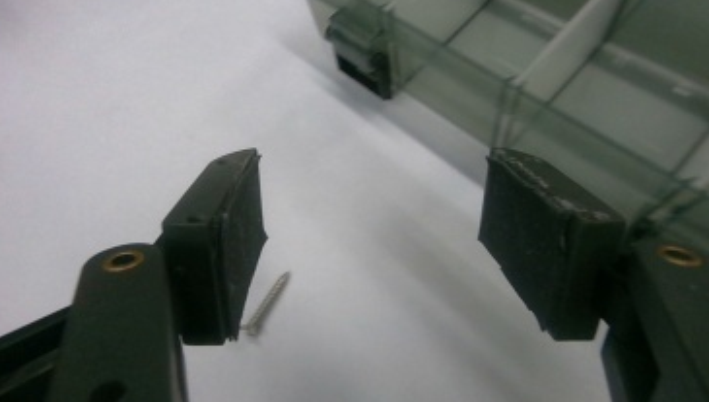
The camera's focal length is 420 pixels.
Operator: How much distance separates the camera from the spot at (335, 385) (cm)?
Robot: 13.4 cm
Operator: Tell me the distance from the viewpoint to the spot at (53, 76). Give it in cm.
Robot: 21.2 cm
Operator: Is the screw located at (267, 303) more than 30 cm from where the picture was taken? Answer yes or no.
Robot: no
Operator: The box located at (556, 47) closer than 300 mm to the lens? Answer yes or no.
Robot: yes
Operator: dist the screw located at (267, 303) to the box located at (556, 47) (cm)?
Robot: 12.0 cm
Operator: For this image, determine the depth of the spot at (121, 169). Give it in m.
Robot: 0.180 m
